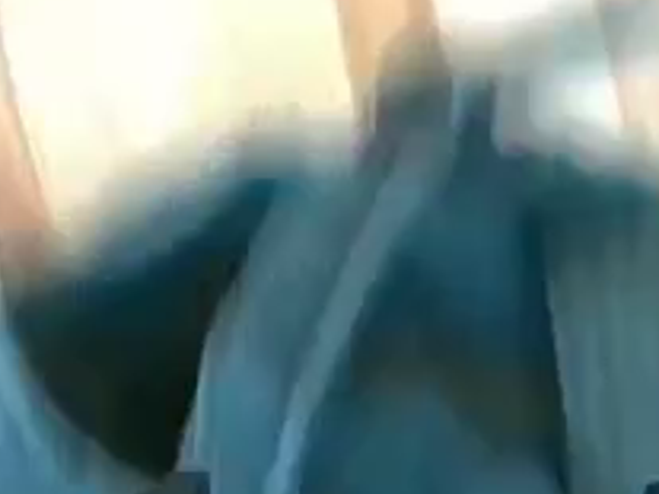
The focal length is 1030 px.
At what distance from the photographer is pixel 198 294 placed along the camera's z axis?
0.249 m

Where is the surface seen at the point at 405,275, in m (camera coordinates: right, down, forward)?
(0.019, 0.008, 0.259)

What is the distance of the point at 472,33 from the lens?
0.296m

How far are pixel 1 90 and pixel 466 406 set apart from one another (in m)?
0.134

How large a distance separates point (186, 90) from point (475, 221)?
0.080 metres

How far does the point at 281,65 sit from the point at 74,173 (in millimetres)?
61

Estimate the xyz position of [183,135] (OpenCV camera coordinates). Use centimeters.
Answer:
(-3.6, -2.7, 25.9)

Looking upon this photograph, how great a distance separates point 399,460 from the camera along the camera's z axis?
25.2 cm

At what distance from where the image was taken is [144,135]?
256 millimetres

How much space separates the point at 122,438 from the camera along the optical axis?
9.35 inches

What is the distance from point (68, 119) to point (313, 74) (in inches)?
2.55

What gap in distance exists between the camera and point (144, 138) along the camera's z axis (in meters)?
0.255

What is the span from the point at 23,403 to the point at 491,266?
119 mm

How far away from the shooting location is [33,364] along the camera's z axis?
0.234m

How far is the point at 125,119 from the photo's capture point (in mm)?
255

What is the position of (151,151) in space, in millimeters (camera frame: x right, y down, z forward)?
(-43, -23, 255)

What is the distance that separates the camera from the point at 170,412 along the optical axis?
24.3 cm
